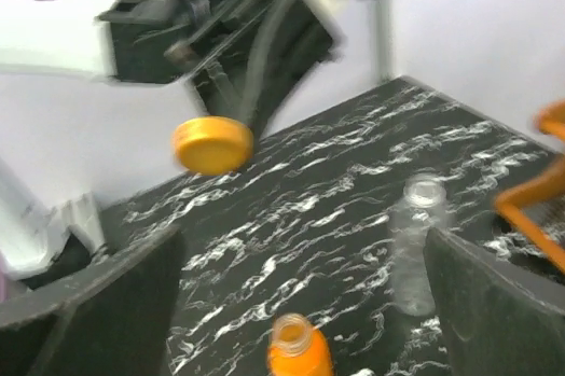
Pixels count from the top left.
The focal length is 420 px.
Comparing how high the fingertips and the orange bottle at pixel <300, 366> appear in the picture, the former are higher.
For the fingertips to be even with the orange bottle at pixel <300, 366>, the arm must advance 0.048 m.
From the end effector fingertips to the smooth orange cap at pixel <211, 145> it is 0.090 m.
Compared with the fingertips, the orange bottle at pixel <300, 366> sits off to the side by 0.004 m left.
